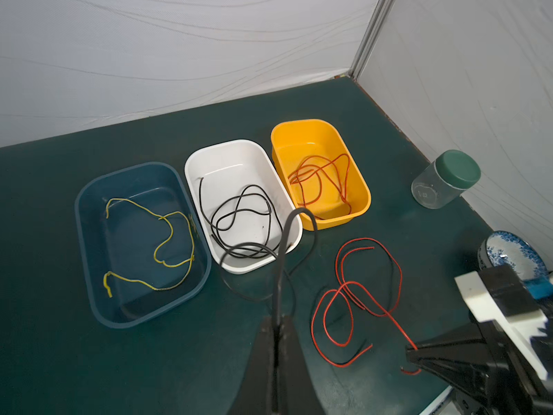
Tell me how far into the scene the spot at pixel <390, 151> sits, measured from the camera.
Roughly 63.4 centimeters from the viewpoint.
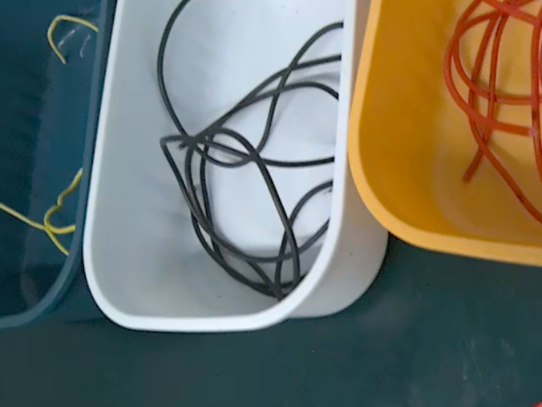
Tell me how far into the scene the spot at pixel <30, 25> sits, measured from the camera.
Roughly 50.2 centimeters from the viewpoint.
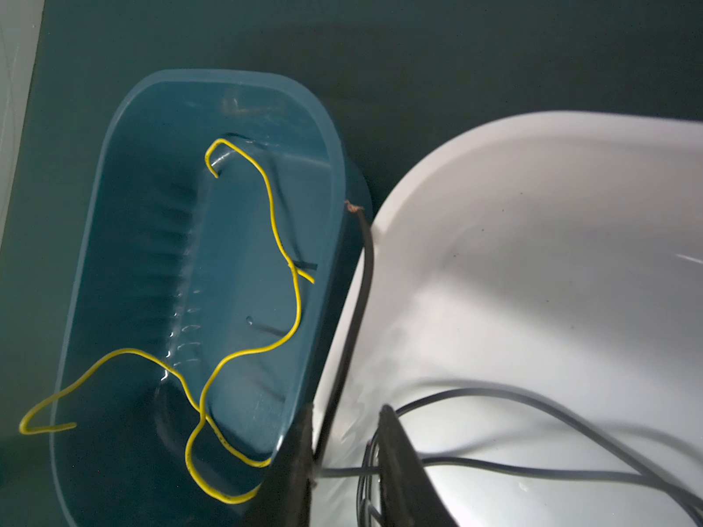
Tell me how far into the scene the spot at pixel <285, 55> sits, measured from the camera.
Roughly 19.7 centimeters from the viewpoint.
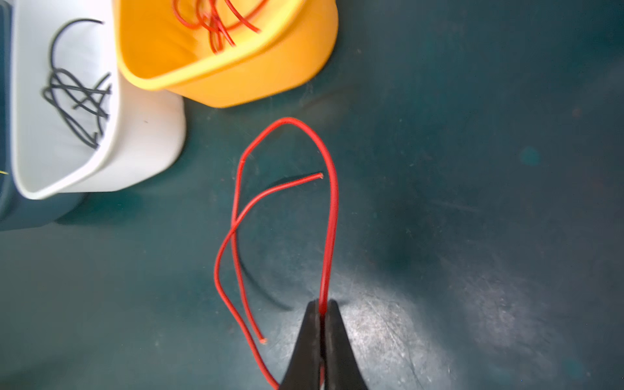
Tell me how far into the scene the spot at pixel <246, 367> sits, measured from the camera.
Roughly 17.7 centimeters from the viewpoint.
